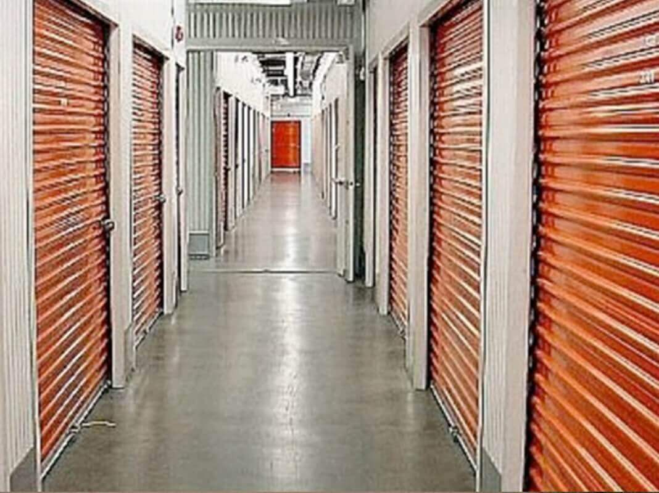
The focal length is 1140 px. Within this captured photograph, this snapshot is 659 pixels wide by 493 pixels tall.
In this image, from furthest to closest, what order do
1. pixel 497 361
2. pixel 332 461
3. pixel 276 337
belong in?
pixel 276 337
pixel 332 461
pixel 497 361

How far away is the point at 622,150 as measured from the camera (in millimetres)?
2783

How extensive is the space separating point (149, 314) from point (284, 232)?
25.0ft

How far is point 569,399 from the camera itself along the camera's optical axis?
10.5ft

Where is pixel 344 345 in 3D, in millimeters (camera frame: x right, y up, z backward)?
(100, -655, -7520)

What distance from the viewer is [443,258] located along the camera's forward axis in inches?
233

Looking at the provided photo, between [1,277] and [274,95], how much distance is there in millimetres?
34456

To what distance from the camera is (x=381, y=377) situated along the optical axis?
257 inches

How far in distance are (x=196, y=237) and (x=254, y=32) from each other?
8.27 ft

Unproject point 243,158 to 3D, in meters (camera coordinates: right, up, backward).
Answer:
(-1.52, 1.55, -20.03)

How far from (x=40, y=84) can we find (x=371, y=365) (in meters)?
2.92

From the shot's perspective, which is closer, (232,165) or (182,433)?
(182,433)

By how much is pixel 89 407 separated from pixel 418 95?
2460mm

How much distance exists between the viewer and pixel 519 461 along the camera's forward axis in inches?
144

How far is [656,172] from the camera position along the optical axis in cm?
254

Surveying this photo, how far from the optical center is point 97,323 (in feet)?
19.8

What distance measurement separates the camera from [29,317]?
4.17 metres

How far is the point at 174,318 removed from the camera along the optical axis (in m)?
8.57

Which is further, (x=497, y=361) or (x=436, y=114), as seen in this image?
(x=436, y=114)

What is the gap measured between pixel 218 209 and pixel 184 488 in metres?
9.13

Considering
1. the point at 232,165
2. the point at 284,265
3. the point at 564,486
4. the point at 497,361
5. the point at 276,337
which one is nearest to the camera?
the point at 564,486

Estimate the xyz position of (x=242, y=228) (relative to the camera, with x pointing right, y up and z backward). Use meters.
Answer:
(-1.25, 0.26, -16.33)

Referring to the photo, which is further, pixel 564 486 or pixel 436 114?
pixel 436 114
